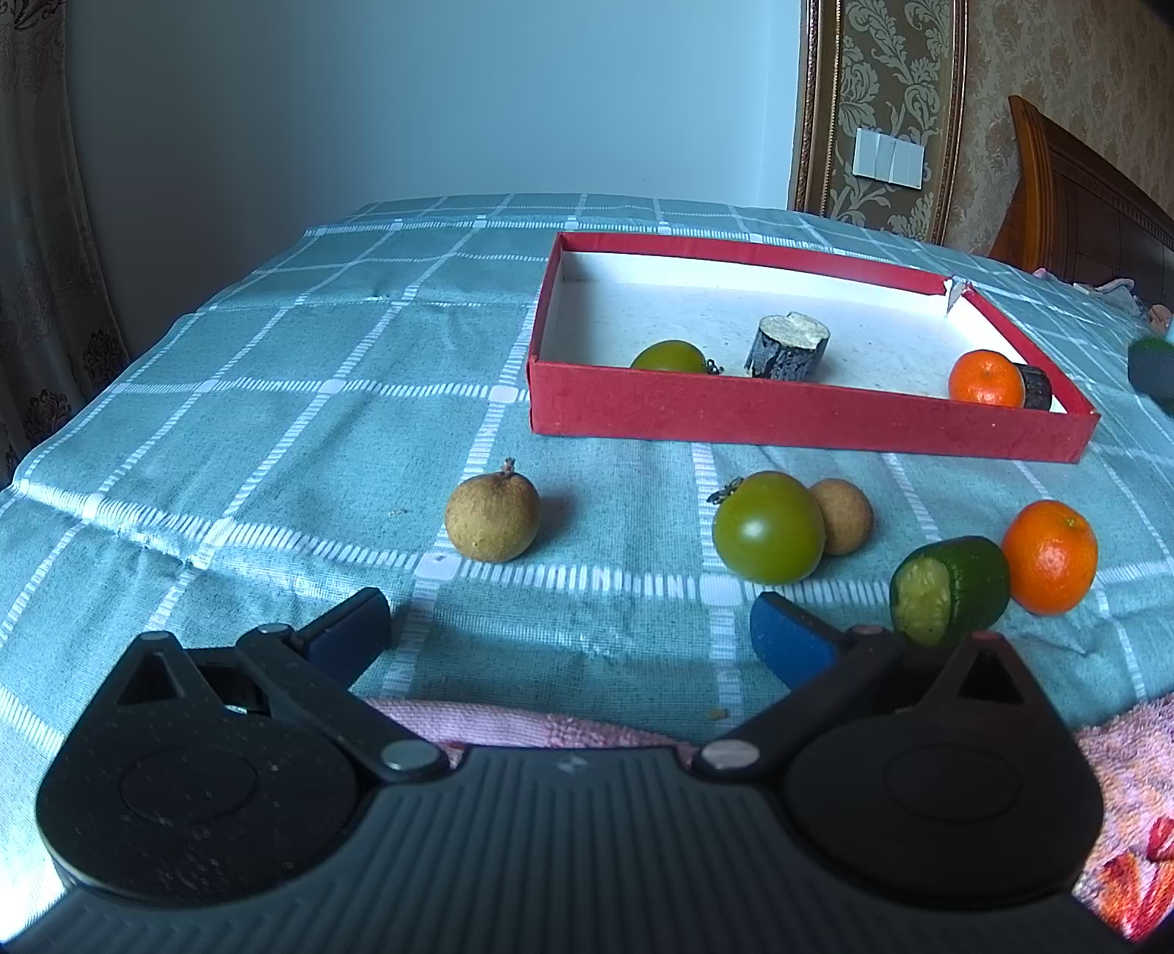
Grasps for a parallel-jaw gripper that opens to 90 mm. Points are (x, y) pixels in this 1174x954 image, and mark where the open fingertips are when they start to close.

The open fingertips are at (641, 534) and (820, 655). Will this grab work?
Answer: No

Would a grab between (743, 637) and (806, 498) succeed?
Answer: No

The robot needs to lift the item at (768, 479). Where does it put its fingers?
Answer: [[673, 503], [859, 604]]

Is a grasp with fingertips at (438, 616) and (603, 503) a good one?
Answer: No

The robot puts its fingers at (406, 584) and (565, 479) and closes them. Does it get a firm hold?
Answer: Yes

